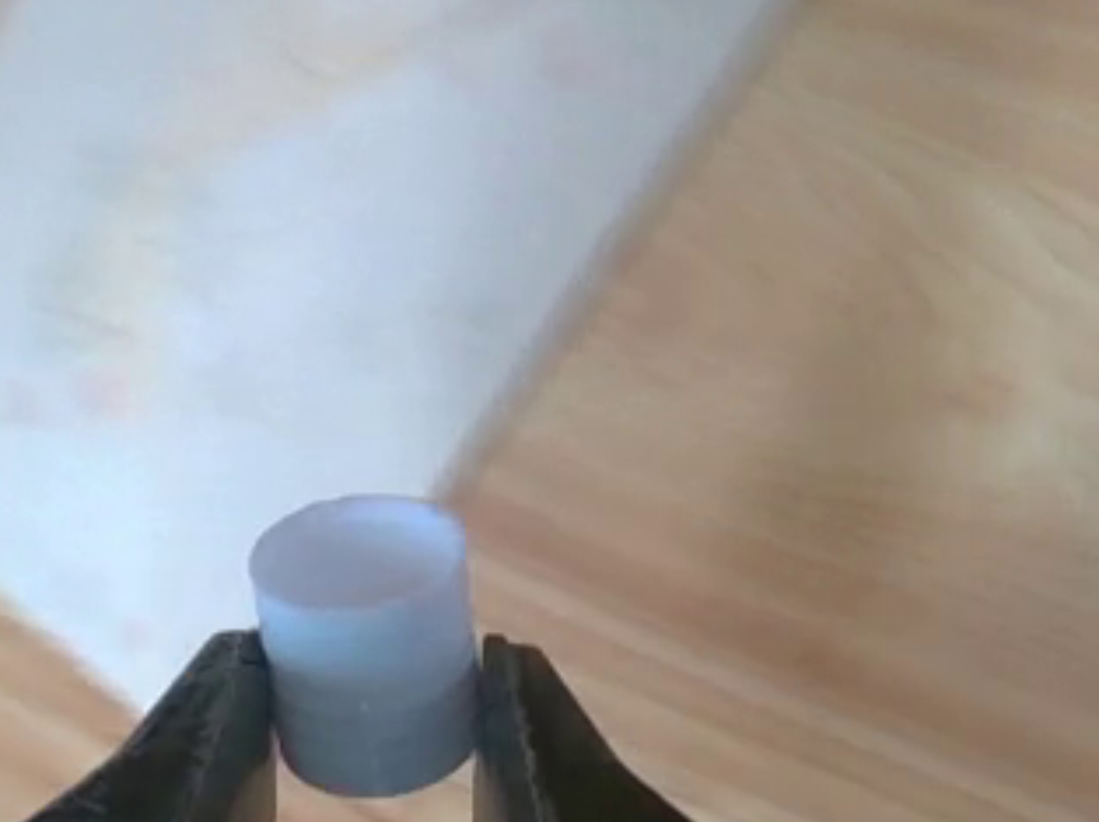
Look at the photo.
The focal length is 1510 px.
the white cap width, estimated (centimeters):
1.8
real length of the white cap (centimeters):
2.8
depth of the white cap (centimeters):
13.4
